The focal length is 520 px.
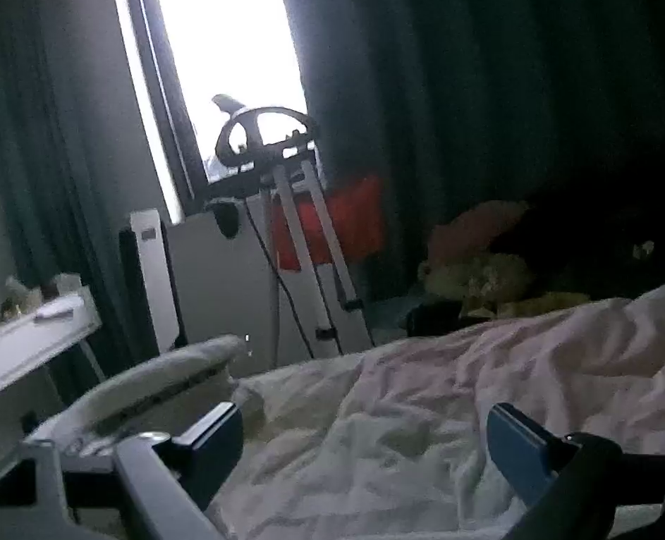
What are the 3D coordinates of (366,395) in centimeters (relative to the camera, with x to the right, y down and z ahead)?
(3.5, 13.2, 54.1)

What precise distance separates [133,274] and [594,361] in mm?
997

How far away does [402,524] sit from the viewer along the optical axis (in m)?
0.360

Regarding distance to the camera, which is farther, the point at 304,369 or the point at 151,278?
the point at 151,278

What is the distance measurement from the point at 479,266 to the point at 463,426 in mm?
876

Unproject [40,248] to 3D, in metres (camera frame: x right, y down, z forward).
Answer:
(-1.218, -0.101, 1.953)

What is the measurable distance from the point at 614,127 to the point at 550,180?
0.259 meters

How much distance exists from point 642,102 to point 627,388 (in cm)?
124.9

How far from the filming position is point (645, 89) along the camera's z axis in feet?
4.206

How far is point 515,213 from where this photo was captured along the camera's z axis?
4.408 feet

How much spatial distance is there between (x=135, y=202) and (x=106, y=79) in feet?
1.677

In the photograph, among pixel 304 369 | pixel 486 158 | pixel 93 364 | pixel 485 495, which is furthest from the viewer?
pixel 93 364

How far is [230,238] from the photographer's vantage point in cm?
190.0

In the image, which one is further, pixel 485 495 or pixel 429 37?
pixel 429 37

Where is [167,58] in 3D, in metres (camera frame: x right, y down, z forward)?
(-0.651, -0.828, 1.872)

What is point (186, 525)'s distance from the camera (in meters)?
0.064

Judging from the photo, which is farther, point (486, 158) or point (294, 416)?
point (486, 158)

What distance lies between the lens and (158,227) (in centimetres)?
128.9

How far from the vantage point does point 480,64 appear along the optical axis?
1.425 metres

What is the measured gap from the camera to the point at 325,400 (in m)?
0.563

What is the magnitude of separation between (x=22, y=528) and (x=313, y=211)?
1.265 meters

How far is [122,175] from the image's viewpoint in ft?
6.305

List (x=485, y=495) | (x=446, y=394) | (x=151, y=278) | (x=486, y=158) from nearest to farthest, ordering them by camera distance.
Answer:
(x=485, y=495), (x=446, y=394), (x=151, y=278), (x=486, y=158)
